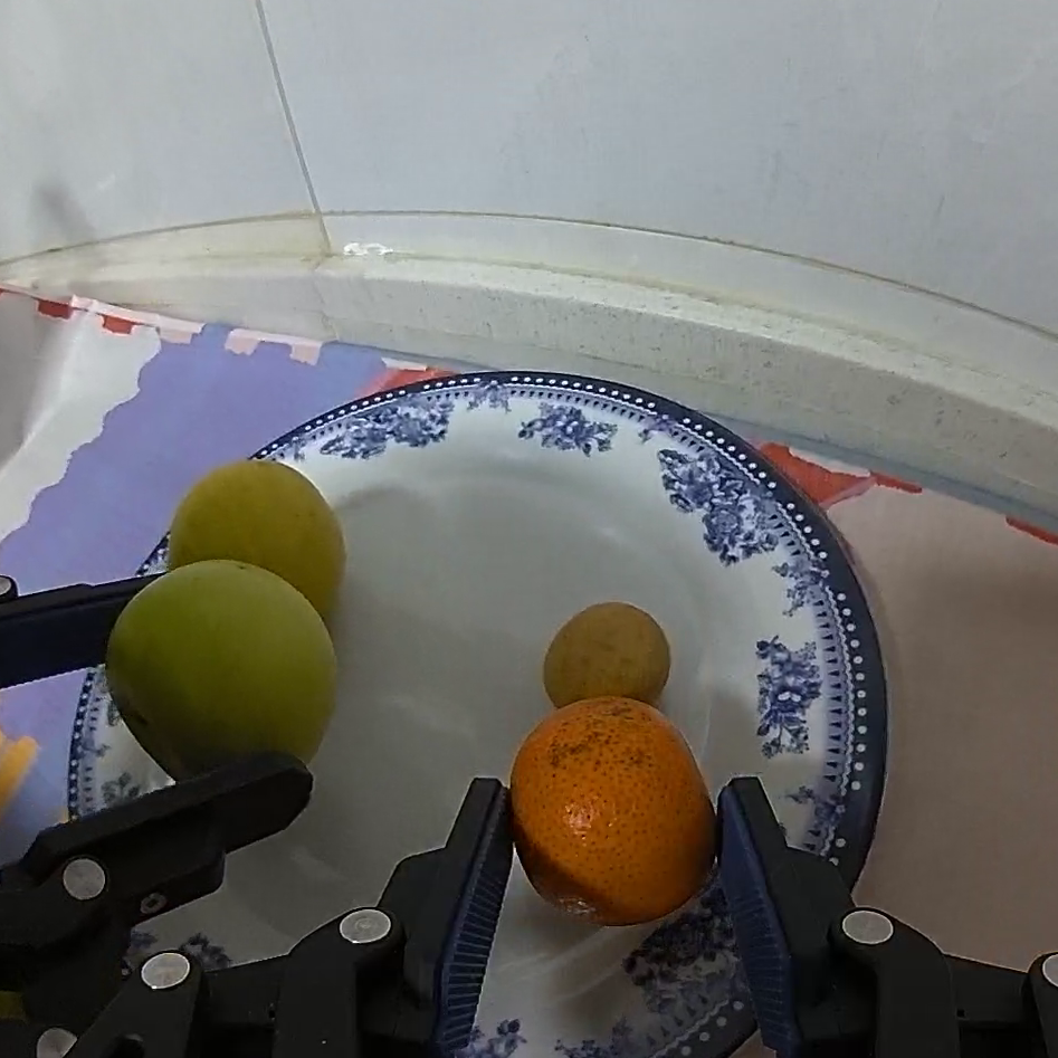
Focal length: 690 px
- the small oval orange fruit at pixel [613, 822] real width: 33 mm
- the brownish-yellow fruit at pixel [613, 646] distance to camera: 147 mm
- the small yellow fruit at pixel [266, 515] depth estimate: 150 mm
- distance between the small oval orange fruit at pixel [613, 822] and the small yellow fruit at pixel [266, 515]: 111 mm
